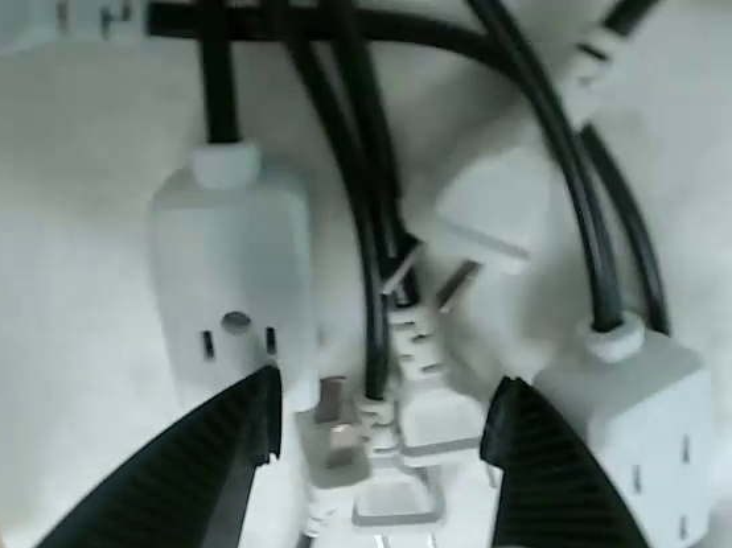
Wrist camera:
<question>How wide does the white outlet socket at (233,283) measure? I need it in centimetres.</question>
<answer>2.9</answer>
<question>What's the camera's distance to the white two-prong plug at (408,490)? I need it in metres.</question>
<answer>0.141</answer>
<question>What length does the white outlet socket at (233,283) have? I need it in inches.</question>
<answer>1.8</answer>
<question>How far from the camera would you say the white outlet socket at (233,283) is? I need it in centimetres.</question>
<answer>10.8</answer>
